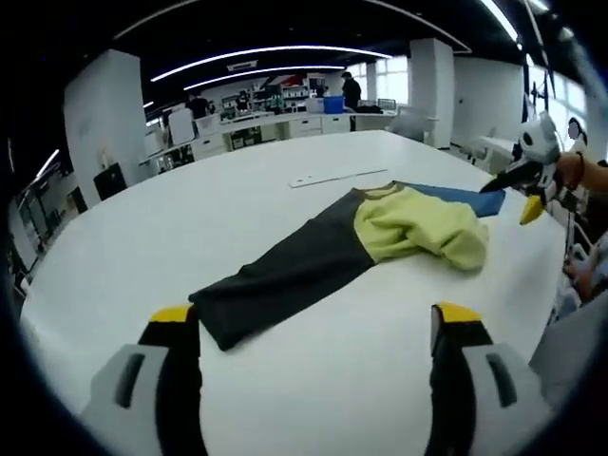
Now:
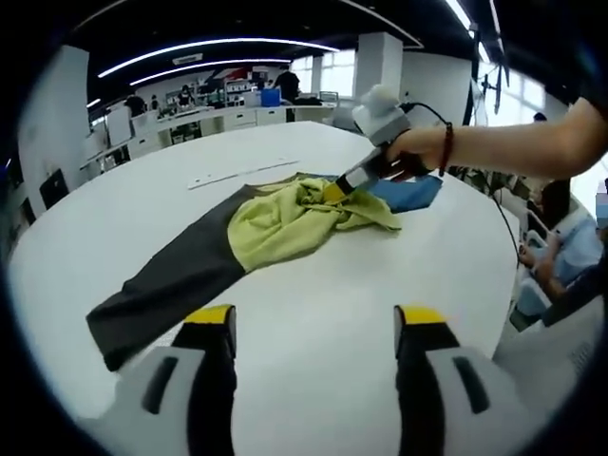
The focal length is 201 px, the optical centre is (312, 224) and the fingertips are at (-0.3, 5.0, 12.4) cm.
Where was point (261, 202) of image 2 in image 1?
[377, 205]
